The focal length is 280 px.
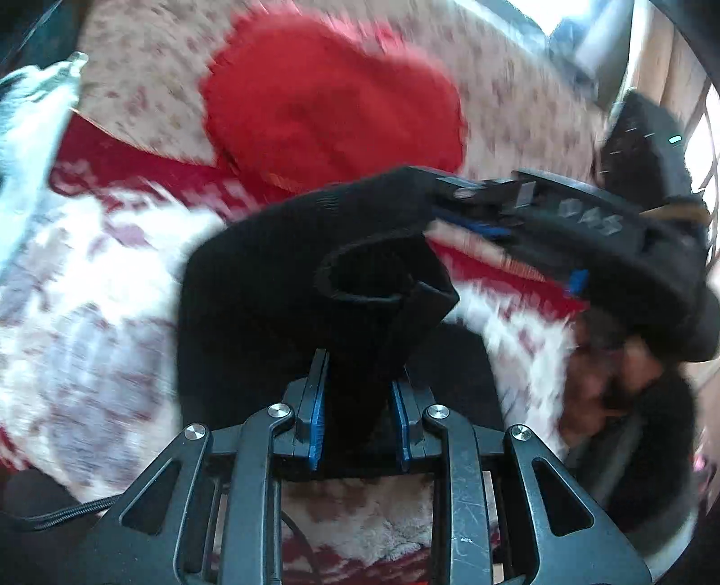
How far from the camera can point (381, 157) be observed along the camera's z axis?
1.172 feet

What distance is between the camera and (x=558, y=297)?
1.571 feet

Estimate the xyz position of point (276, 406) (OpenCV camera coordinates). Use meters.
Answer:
(-0.025, 0.035, 0.081)

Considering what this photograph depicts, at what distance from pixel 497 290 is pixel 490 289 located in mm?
20

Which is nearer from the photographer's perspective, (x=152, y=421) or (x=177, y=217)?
(x=152, y=421)

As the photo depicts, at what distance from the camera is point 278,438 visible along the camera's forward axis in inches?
2.81

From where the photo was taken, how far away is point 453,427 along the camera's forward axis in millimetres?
72

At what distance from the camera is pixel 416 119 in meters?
0.325

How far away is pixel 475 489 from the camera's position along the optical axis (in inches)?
1.94

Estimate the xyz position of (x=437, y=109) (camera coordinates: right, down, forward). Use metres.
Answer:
(0.115, -0.264, 0.317)

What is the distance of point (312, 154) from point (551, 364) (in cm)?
46.7

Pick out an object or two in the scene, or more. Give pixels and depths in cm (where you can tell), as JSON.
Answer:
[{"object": "black pants", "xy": [279, 288]}, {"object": "red-and-white fleece blanket", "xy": [90, 324]}, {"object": "red heart-shaped cushion", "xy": [333, 112], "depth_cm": 30.4}]

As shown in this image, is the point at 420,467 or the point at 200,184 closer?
the point at 420,467

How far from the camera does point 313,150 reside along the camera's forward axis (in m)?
0.335

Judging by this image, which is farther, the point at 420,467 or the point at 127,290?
the point at 127,290

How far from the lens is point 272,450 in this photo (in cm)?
6.6

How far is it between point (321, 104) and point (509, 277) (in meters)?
0.431

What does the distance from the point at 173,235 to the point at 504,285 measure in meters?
0.483
